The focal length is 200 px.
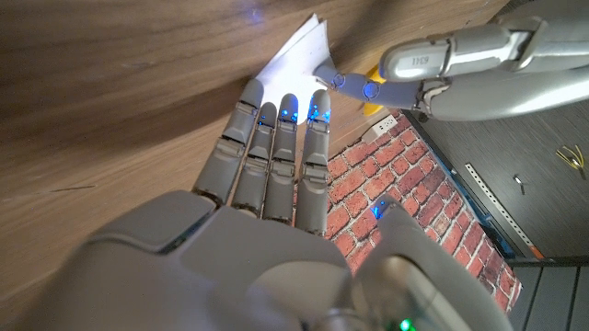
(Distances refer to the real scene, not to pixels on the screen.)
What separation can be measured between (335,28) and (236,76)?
90 millimetres

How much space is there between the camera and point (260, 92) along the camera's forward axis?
0.141m

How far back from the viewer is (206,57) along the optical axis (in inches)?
4.54

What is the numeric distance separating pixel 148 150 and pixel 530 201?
7.381 ft

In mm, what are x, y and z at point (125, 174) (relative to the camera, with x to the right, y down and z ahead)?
(-127, 1, 151)

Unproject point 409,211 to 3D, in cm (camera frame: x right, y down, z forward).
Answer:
(43.9, 13.9, 80.2)

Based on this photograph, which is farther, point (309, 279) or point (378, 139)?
point (378, 139)

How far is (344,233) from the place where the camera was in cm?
67.1

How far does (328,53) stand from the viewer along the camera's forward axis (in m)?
0.187

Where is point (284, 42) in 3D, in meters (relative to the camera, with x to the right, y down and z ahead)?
(-0.009, -0.085, 0.144)

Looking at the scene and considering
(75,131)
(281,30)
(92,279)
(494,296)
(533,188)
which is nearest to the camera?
(92,279)

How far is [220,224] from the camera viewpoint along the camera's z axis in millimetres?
67

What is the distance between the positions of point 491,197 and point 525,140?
1.547ft

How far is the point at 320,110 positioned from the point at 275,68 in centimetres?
5.4

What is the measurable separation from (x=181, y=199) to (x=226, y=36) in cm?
8.9

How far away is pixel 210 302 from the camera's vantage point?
0.050 metres

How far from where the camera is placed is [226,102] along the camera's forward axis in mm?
157

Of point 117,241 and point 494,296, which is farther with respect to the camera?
point 494,296

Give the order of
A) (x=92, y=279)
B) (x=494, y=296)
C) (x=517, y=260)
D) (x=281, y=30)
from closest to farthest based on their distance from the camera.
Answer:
(x=92, y=279)
(x=281, y=30)
(x=494, y=296)
(x=517, y=260)

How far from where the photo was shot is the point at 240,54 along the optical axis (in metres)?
0.129

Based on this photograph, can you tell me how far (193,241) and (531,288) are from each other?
237.4 centimetres

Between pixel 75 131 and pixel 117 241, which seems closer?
pixel 117 241

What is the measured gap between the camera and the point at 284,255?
6.5 cm
